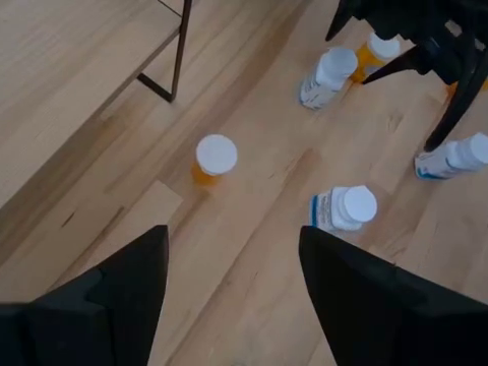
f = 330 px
[request] How wide must the gripper open to fit around the small white-capped medicine bottle at (345, 206)? Answer in a sentence.
[reply] The real-world width of the small white-capped medicine bottle at (345, 206) is close to 4.7 cm.
[request] Verify: width of the white cap at (217, 151) > 2 cm?
[reply] yes
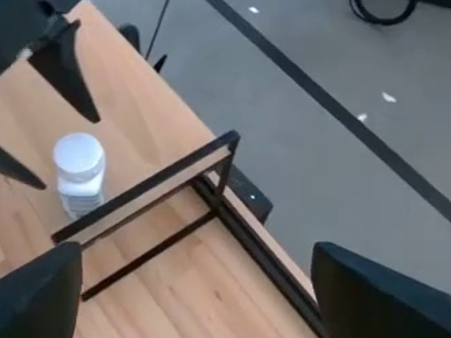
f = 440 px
[request] How wide must the gripper open to fit around the white bottle at (79, 157)? Answer in a sentence.
[reply] The real-world width of the white bottle at (79, 157) is close to 3.8 cm.
